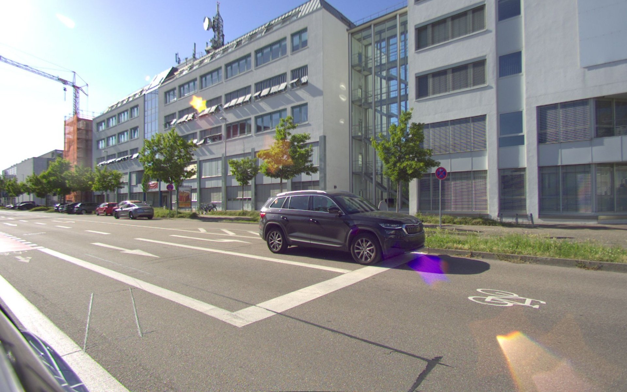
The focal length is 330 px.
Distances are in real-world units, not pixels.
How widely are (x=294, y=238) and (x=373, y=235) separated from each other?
2.37 m

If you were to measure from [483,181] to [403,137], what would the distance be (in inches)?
244

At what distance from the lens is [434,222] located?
18856 millimetres

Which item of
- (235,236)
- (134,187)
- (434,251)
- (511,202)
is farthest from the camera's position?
(134,187)

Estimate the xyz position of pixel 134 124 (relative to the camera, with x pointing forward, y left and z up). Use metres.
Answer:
(54.93, 29.41, 11.57)

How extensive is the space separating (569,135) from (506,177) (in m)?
3.78

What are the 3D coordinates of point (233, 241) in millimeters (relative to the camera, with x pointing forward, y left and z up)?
(12035, 2786, -1658)

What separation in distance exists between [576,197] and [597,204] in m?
0.96

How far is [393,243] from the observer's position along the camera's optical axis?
6826 millimetres

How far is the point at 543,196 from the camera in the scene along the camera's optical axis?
1917 cm

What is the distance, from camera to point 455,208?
22324mm

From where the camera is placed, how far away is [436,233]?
959 centimetres

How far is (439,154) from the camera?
22888mm

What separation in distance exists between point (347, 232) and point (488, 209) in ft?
57.4

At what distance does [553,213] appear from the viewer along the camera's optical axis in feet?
62.0

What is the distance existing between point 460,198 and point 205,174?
3037cm

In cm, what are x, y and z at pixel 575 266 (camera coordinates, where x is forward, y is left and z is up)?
(645, -529, -138)

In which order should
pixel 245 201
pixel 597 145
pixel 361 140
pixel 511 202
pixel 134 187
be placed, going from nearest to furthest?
pixel 597 145 → pixel 511 202 → pixel 361 140 → pixel 245 201 → pixel 134 187

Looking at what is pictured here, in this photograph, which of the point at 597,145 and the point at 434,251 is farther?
the point at 597,145

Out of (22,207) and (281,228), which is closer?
(281,228)

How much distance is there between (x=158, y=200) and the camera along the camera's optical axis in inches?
1931

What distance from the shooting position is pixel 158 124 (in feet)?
162

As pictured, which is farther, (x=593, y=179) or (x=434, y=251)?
(x=593, y=179)
